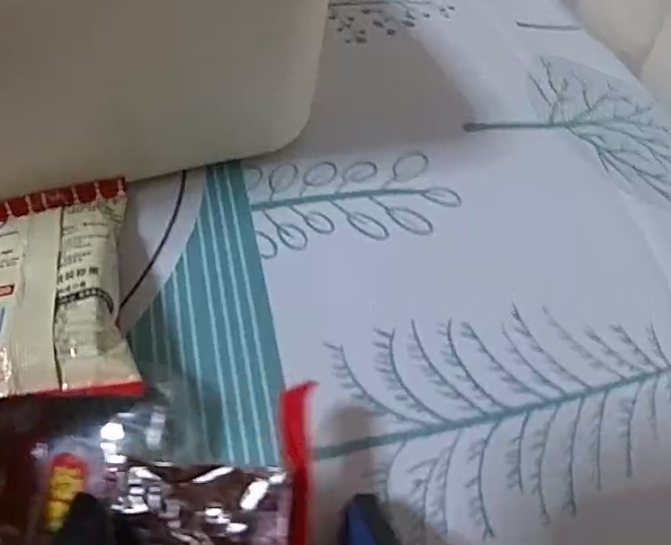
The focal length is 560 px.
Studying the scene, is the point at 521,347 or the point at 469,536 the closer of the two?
the point at 469,536

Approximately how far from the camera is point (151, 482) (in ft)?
0.336

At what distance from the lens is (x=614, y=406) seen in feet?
0.489

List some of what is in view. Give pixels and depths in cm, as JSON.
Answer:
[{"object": "white bin", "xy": [6, 104], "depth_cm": 12.4}, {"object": "white-red sachet", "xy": [33, 302], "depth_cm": 12.4}]

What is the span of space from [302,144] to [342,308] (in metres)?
0.068

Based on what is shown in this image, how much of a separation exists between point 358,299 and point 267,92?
0.067 meters

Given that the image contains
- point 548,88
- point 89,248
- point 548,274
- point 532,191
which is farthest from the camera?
point 548,88

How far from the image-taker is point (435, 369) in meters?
0.149

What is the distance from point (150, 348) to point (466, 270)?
98mm

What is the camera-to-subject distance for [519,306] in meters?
0.165

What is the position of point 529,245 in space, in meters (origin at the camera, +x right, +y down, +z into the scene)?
(0.066, -0.011, 0.179)

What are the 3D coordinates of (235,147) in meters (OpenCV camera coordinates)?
(-0.031, -0.041, 0.175)

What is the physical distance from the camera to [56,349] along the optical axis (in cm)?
11.5

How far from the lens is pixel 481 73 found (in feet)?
0.770

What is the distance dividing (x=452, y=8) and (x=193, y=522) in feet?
0.903

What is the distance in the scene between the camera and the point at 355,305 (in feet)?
0.518

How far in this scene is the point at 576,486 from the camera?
13.4cm

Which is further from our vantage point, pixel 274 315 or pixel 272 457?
pixel 274 315
